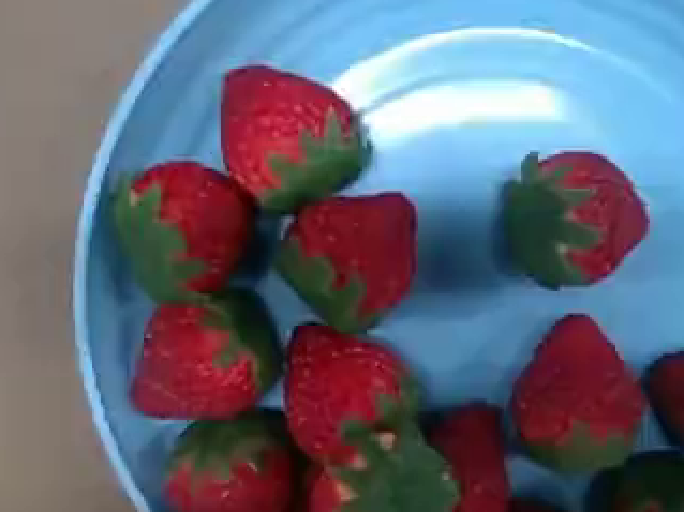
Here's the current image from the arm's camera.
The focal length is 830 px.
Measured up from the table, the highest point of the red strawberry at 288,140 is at 3.2 cm.
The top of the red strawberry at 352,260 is 3.5 cm above the table.
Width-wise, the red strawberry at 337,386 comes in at 3.1 cm.
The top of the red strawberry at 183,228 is 3.9 cm above the table.
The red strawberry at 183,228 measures 2.9 cm across.
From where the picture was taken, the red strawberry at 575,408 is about 19.1 cm away.
